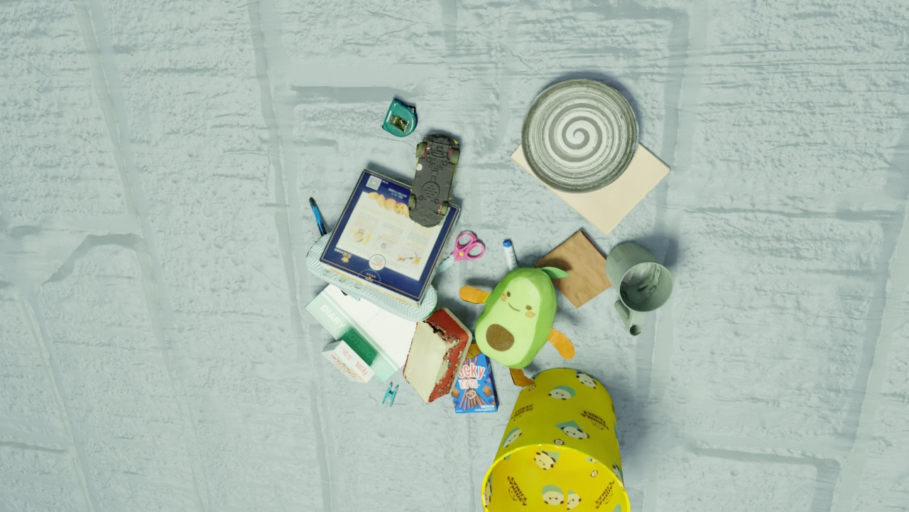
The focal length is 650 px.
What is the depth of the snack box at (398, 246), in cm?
109.0
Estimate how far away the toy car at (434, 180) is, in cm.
106.8
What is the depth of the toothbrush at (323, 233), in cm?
118.5
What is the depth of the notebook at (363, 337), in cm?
122.0
